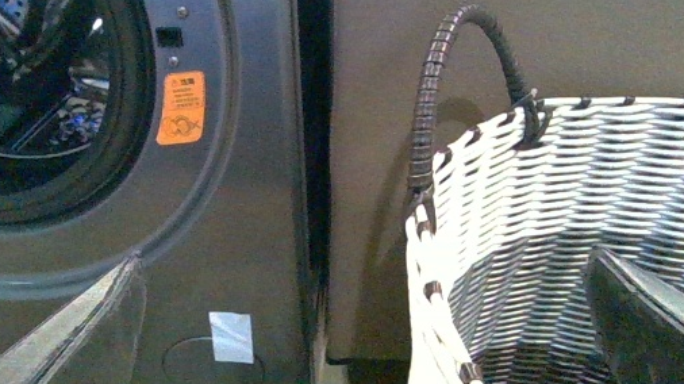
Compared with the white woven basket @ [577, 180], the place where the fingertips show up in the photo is lower.
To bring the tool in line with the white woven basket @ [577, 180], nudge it right.
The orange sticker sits 13.4 in from the gripper's fingertips.
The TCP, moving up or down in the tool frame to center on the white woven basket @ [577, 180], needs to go 6.1 in down.
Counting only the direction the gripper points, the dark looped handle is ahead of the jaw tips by 6.6 in.
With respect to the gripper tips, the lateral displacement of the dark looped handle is 2.0 in to the right.
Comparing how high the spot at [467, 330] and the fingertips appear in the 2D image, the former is lower.
